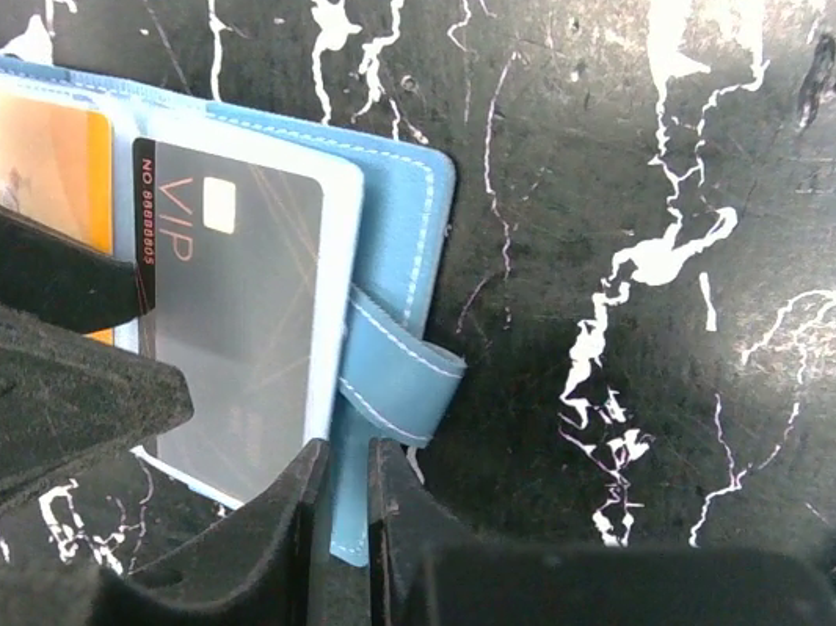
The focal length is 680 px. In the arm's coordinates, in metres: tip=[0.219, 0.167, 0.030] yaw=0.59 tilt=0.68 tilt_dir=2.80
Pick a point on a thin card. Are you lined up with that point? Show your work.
Thin card: at (226, 209)
Going straight down, the gripper lands at: (366, 435)
Gap right in the image ~ -0.032 m
Gap up in the image ~ 0.050 m
Image right, in the arm's axes = (cos(yaw), sin(yaw)) = (cos(0.59), sin(0.59)) = (0.831, 0.556)
Image up, in the arm's axes = (-sin(yaw), cos(yaw)) = (-0.556, 0.831)
Move = gap right * image right + gap up * image up = -0.032 * (0.831, 0.556) + 0.050 * (-0.556, 0.831) = (-0.054, 0.024) m
Target = tip + move = (0.219, 0.167) + (-0.054, 0.024) = (0.165, 0.191) m
Length of the move = sqrt((-0.054)**2 + 0.024**2) = 0.059 m
Lined up (within 0.02 m)? 0.059 >= 0.02, so no
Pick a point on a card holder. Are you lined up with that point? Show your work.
Card holder: at (402, 374)
Going straight down, the gripper lands at: (366, 435)
Gap right in the image ~ 0.009 m
Gap up in the image ~ 0.018 m
Image right, in the arm's axes = (cos(yaw), sin(yaw)) = (cos(0.59), sin(0.59)) = (0.831, 0.556)
Image up, in the arm's axes = (-sin(yaw), cos(yaw)) = (-0.556, 0.831)
Move = gap right * image right + gap up * image up = 0.009 * (0.831, 0.556) + 0.018 * (-0.556, 0.831) = (-0.003, 0.020) m
Target = tip + move = (0.219, 0.167) + (-0.003, 0.020) = (0.216, 0.187) m
Length of the move = sqrt((-0.003)**2 + 0.020**2) = 0.02022 m
Lined up (within 0.02 m)? 0.02022 >= 0.02, so no
